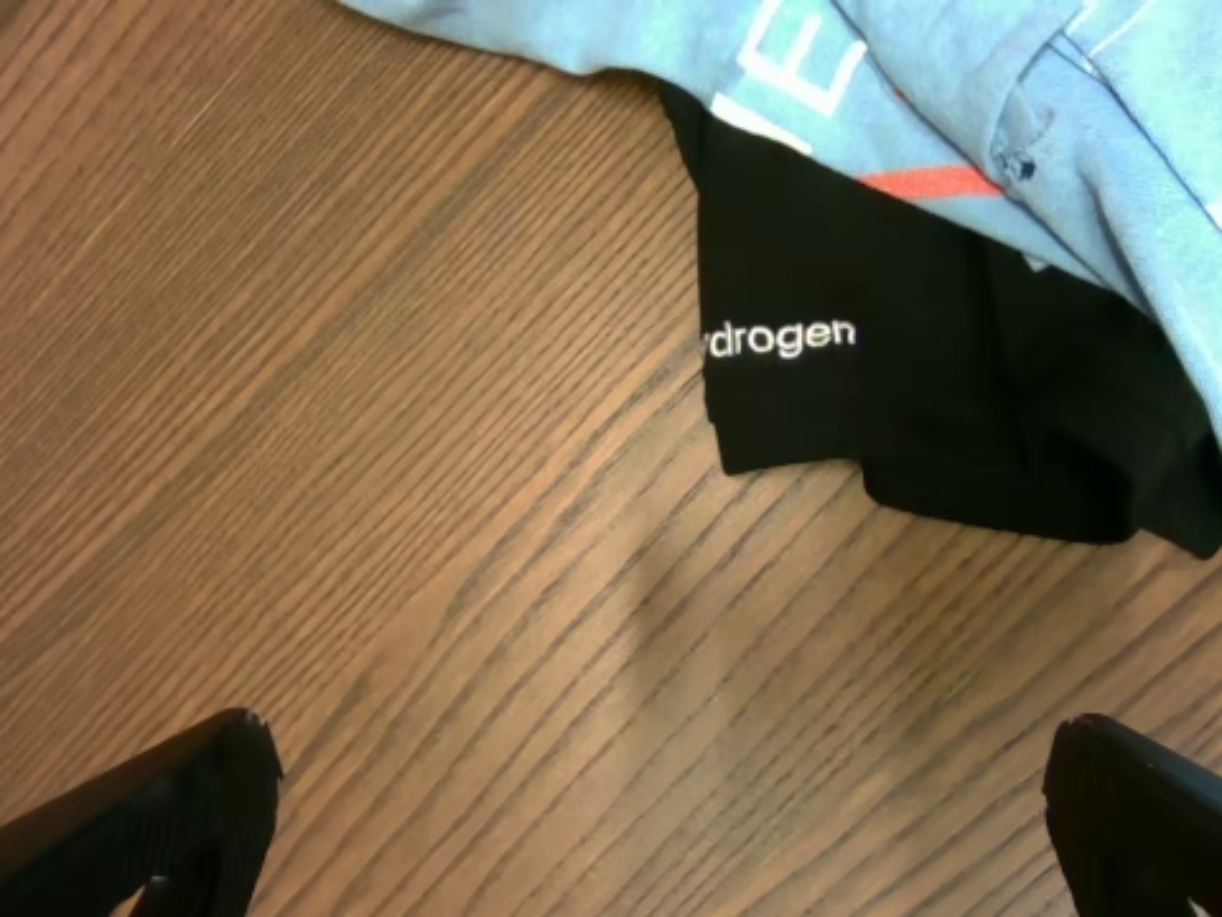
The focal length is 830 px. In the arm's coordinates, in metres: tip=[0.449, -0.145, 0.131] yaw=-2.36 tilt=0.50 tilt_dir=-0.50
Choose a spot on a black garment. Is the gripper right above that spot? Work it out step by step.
Black garment: at (1004, 396)
Going straight down, the gripper lands at: (737, 603)
Gap right in the image: about 0.068 m
Gap up in the image: about 0.056 m
Image right, in the arm's axes = (cos(yaw), sin(yaw)) = (cos(-2.36), sin(-2.36)) = (-0.710, -0.704)
Image up, in the arm's axes = (-sin(yaw), cos(yaw)) = (0.704, -0.710)
Move = gap right * image right + gap up * image up = 0.068 * (-0.710, -0.704) + 0.056 * (0.704, -0.710) = (-0.009, -0.088) m
Goal = tip + move = (0.449, -0.145) + (-0.009, -0.088) = (0.440, -0.233) m
Distance to move = sqrt((-0.009)^2 + (-0.088)^2) = 0.088 m
Lined up (within 0.02 m)? 0.088 >= 0.02, so no
